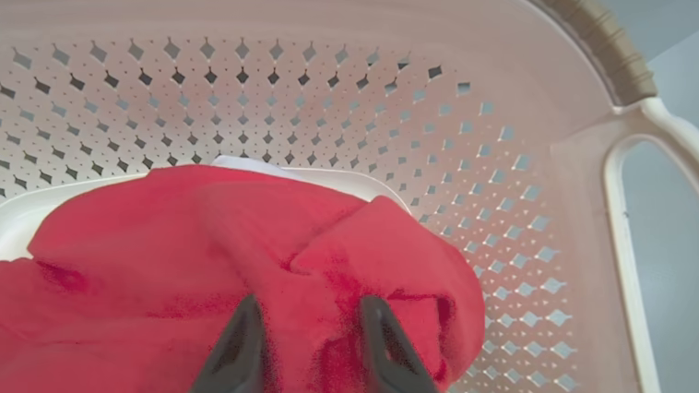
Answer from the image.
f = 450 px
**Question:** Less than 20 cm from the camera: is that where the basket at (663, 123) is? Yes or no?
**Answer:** yes

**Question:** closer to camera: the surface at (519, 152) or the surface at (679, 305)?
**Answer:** surface at (519, 152)

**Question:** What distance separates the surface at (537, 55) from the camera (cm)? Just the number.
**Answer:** 13.2

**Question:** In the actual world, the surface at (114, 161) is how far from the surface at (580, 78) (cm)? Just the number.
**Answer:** 18.1

